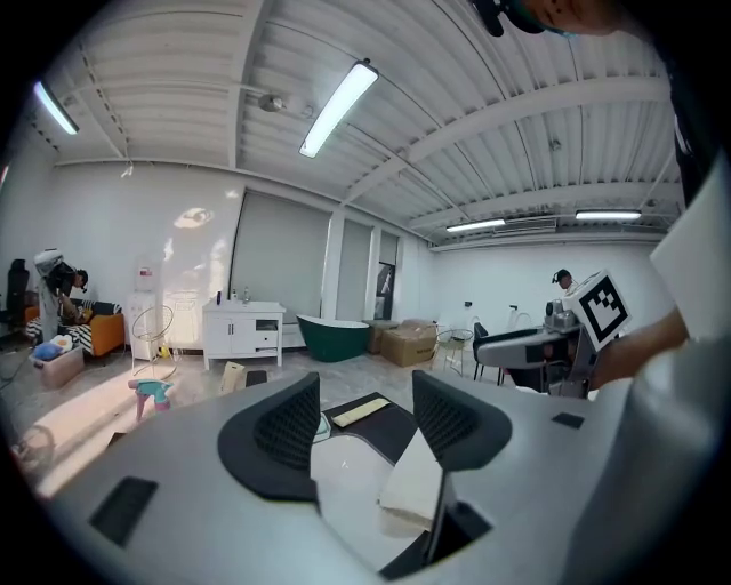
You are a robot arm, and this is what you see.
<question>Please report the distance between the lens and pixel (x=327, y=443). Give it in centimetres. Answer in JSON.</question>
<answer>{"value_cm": 33.3}</answer>
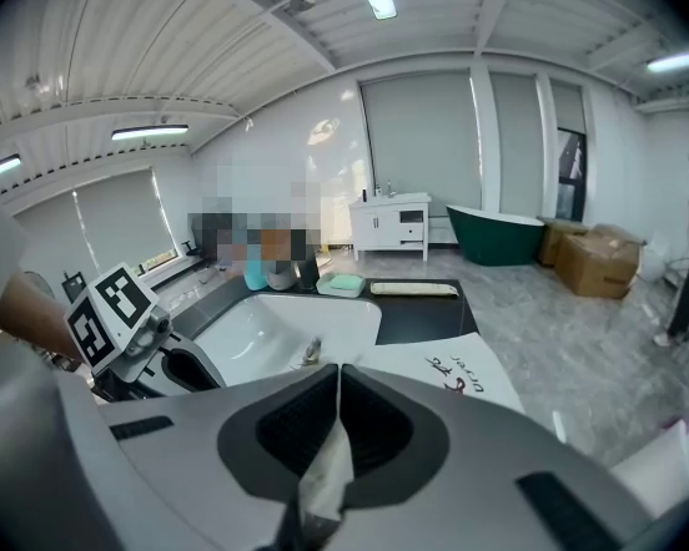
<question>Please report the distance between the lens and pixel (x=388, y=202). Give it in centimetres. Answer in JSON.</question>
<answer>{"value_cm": 216.5}</answer>
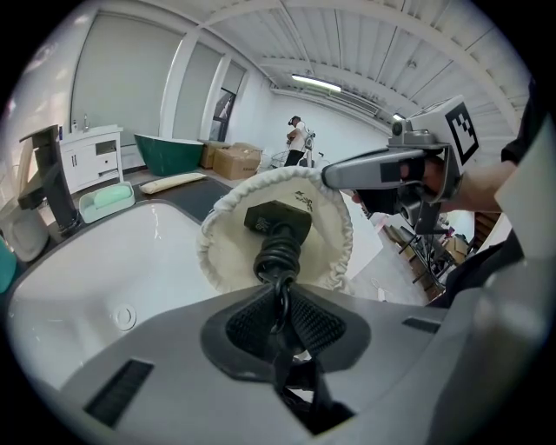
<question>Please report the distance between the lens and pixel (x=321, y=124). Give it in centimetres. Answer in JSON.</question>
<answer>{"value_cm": 327.6}</answer>
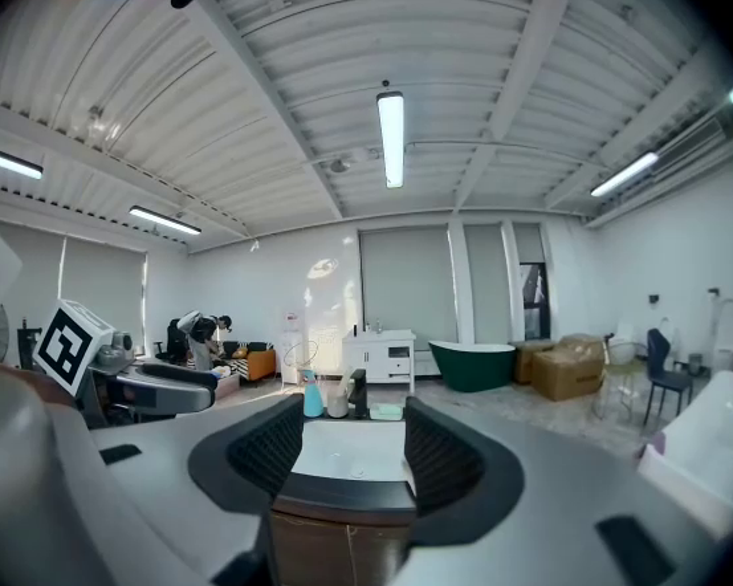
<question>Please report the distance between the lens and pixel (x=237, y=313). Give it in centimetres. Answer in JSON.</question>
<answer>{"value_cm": 343.4}</answer>
